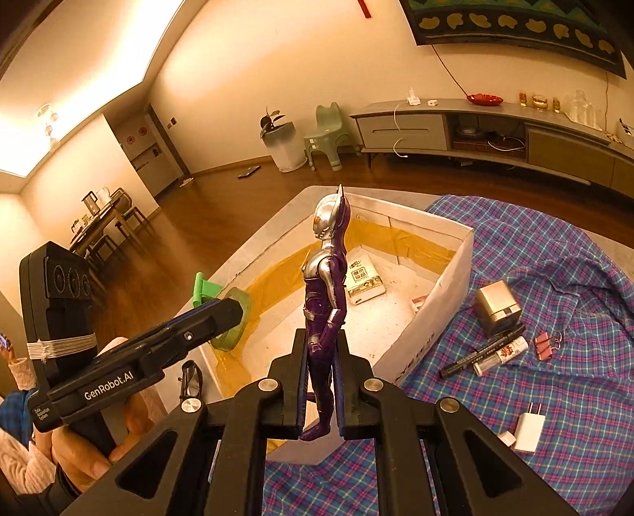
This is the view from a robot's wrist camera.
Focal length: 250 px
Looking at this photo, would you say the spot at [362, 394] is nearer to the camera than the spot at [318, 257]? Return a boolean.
True

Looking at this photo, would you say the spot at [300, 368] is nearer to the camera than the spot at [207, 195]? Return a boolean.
True

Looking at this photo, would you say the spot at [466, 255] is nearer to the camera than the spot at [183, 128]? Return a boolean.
True

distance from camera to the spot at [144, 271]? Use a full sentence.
In this image, the depth of the spot at [144, 271] is roughly 211.7 centimeters.

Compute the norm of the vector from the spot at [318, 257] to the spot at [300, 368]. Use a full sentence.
distance from the spot at [318, 257] to the spot at [300, 368] is roughly 4.3 centimeters

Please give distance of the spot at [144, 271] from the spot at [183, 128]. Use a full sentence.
In the real scene, the spot at [144, 271] and the spot at [183, 128] are separated by 286.1 centimeters, point to point.

